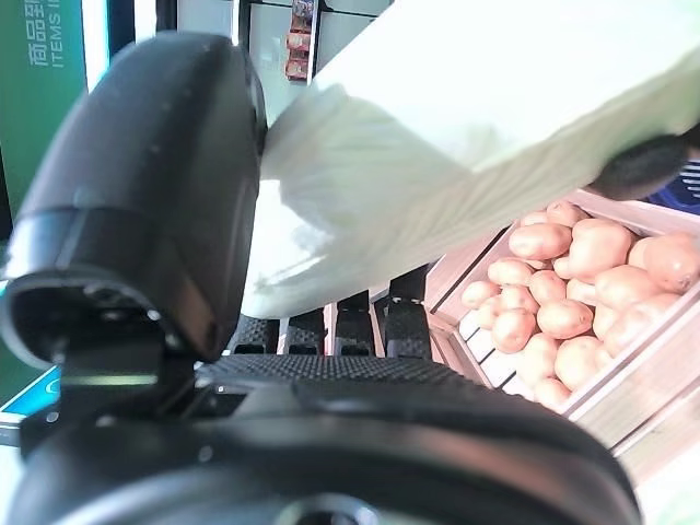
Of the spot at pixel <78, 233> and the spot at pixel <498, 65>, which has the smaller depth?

Between the spot at pixel <78, 233> and the spot at pixel <498, 65>, the one that comes first in depth is the spot at pixel <78, 233>.

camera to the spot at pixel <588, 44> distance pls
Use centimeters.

The spot at pixel <588, 44> lies at roughly 6.7 cm from the camera.

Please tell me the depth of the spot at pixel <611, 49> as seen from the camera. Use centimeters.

In camera coordinates, the spot at pixel <611, 49> has a depth of 6.5 cm.

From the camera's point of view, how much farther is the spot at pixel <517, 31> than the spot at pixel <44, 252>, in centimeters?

In this image, the spot at pixel <517, 31> is behind the spot at pixel <44, 252> by roughly 2.3 cm.

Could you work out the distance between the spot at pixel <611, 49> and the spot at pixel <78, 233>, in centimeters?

A string stretched from the spot at pixel <611, 49> to the spot at pixel <78, 233> would measure 10.3 cm.

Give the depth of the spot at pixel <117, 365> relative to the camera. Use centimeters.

The z-distance from the camera to the spot at pixel <117, 365> is 5.5 cm.

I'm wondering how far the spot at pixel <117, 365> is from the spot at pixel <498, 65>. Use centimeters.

The distance separating the spot at pixel <498, 65> and the spot at pixel <117, 365> is roughly 9.8 cm.

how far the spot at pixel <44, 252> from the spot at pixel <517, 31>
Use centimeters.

The distance from the spot at pixel <44, 252> to the spot at pixel <517, 31> is 9.8 cm.

